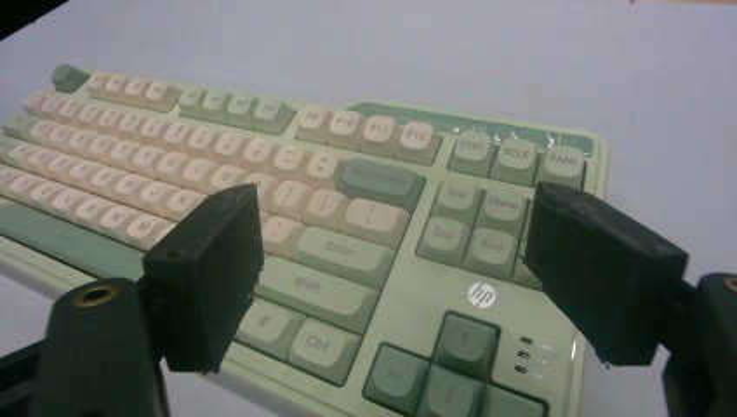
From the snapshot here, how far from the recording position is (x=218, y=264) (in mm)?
75

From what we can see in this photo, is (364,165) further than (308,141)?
No

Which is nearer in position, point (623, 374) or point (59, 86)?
point (623, 374)

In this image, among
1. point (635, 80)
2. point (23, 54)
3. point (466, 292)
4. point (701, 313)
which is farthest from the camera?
point (23, 54)

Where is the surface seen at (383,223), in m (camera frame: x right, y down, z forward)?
(0.006, 0.006, 0.158)

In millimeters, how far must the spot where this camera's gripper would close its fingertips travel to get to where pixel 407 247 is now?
44

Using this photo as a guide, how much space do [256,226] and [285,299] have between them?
6.1 cm

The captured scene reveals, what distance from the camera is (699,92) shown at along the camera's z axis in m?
0.222

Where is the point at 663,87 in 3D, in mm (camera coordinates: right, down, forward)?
(180, -74, 229)

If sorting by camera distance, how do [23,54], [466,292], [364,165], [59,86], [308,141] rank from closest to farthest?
[466,292] < [364,165] < [308,141] < [59,86] < [23,54]

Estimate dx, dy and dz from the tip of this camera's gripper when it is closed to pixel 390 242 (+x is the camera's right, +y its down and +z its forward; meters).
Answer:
(0.000, 0.008, 0.044)

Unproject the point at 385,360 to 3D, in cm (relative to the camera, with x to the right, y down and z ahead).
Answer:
(0.6, 5.2, 13.0)

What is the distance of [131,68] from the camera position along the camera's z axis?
1.107ft

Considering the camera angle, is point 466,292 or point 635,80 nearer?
point 466,292

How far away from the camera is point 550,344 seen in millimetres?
128

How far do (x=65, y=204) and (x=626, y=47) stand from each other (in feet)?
1.169

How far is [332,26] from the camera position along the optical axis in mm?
329

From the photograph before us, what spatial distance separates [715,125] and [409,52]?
194mm

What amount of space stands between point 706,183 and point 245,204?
0.220 meters

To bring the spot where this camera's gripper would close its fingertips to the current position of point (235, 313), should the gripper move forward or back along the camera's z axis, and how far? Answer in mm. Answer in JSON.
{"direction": "back", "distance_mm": 30}

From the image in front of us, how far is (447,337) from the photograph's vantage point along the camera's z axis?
0.131 m

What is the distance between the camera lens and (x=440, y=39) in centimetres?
29.4

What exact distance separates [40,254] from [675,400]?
0.815ft

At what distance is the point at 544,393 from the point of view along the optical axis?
120mm

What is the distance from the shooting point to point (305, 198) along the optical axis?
174 mm

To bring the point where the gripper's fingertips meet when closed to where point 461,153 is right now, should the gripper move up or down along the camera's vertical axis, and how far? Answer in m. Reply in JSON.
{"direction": "up", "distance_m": 0.031}

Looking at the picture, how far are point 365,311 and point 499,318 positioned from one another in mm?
48
